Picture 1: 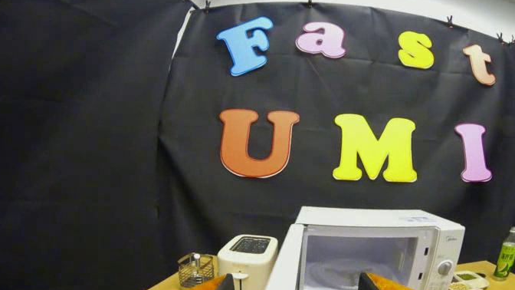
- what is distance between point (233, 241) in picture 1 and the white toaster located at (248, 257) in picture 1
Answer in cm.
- 11.8cm
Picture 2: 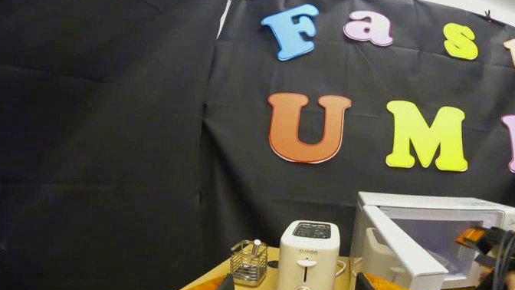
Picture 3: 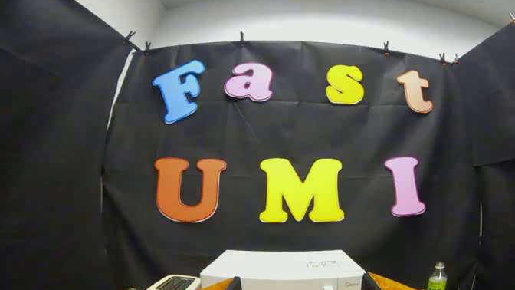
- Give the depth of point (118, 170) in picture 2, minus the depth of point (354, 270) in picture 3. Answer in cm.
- 14.8cm
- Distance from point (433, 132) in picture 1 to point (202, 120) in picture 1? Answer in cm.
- 90.1cm
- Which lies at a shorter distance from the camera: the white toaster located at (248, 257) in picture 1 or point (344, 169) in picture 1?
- The white toaster located at (248, 257) in picture 1
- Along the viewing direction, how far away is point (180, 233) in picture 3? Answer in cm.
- 86.1cm
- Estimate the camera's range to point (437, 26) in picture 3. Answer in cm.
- 135.4cm
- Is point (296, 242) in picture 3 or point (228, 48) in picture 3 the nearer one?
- Point (296, 242) in picture 3
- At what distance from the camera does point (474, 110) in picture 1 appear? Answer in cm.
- 73.2cm
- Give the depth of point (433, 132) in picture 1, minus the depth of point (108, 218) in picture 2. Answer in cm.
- 20.5cm
